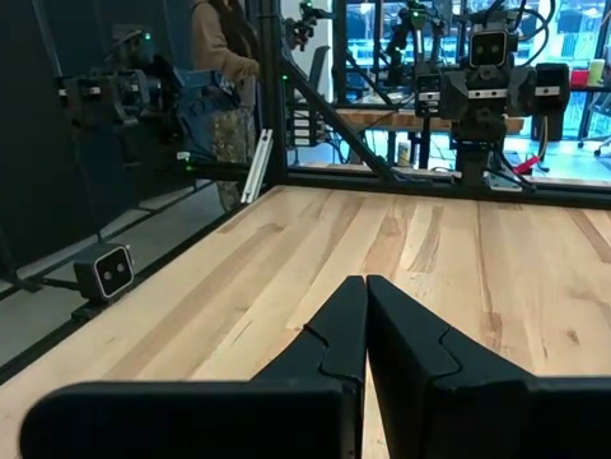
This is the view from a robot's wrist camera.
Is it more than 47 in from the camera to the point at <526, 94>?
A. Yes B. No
B
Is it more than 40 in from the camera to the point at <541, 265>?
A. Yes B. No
B
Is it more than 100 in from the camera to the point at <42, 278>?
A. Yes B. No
B
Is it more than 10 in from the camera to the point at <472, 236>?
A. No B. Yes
B
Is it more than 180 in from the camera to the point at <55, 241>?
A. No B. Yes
A
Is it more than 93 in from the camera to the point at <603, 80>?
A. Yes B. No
A
